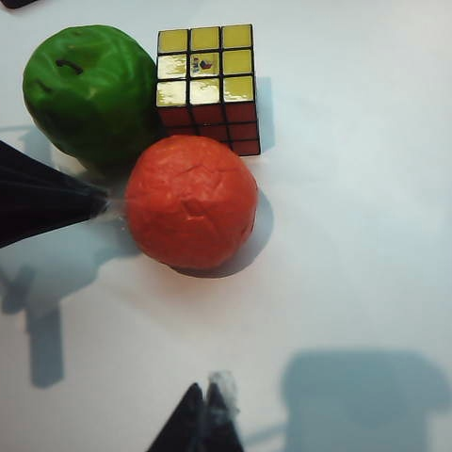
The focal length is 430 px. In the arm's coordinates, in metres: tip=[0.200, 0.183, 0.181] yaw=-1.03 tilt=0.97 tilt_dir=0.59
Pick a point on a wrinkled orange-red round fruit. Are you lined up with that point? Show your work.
Wrinkled orange-red round fruit: pixel (191, 190)
Where the gripper would land if it went straight down: (251, 407)
Gap right in the image ≈ -0.026 m
Gap up in the image ≈ 0.093 m
Image right, in the arm's axes = (cos(yaw), sin(yaw)) = (cos(-1.03), sin(-1.03)) = (0.515, -0.857)
Image up, in the arm's axes = (-sin(yaw), cos(yaw)) = (0.857, 0.515)
Move = gap right × image right + gap up × image up = -0.026 × (0.515, -0.857) + 0.093 × (0.857, 0.515) = (0.066, 0.070) m
Target = tip + move = (0.200, 0.183) + (0.066, 0.070) = (0.266, 0.253) m
Distance to move = √(0.066² + 0.070²) = 0.096 m
Lined up (within 0.02 m)? 0.096 ≥ 0.02, so no
